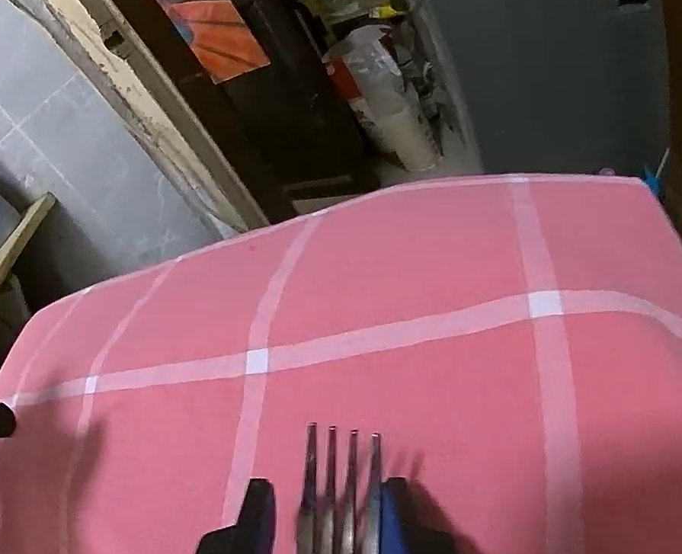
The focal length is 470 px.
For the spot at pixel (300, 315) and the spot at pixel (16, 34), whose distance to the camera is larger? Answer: spot at pixel (16, 34)
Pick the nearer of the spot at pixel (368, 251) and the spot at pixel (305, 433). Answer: spot at pixel (305, 433)
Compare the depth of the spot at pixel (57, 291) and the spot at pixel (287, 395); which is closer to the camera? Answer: spot at pixel (287, 395)
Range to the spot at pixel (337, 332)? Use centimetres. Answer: 15.9
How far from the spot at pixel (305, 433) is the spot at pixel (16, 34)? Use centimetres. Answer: 61.4
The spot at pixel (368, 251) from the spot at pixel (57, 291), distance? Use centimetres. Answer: 82.5
